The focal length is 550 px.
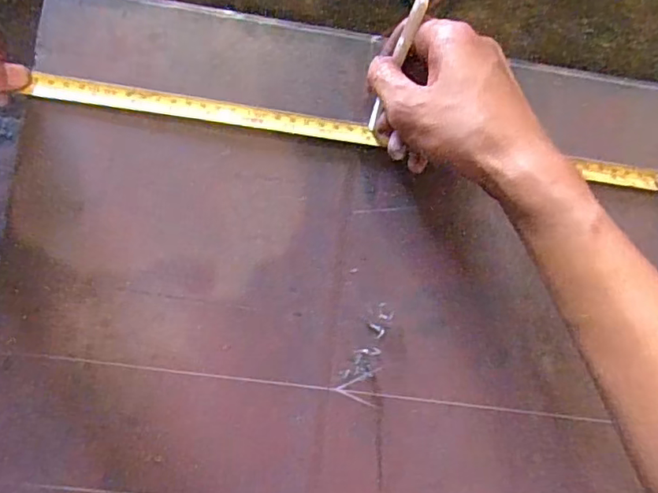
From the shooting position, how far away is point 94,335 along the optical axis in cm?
34.1

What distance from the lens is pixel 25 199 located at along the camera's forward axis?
0.342m

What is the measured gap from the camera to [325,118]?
375 millimetres

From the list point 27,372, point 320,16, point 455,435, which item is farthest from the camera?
point 320,16

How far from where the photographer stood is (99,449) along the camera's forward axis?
0.340m

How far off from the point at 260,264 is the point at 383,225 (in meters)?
0.087

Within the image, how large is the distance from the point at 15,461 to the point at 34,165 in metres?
0.185

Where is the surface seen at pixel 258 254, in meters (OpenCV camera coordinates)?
(-0.047, 0.005, 0.361)

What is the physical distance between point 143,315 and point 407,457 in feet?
0.647

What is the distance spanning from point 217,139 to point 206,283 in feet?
0.314

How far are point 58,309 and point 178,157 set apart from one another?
0.404ft

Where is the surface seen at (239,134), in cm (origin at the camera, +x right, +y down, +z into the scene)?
(-6.0, -7.5, 36.4)

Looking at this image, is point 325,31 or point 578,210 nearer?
point 578,210

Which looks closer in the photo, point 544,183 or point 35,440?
point 544,183

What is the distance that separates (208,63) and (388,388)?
0.248 meters

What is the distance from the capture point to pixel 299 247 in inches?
14.41

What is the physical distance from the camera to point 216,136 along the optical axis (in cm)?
36.1

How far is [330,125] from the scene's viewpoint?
37.4cm

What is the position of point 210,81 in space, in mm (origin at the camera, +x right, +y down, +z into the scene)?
(-80, -111, 367)

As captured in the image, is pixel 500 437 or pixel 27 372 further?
pixel 500 437

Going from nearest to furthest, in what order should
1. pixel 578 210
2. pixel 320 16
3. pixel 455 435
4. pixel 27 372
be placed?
pixel 578 210 → pixel 27 372 → pixel 455 435 → pixel 320 16

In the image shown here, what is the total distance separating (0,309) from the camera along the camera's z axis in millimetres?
334

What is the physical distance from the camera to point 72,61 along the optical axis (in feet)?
1.168
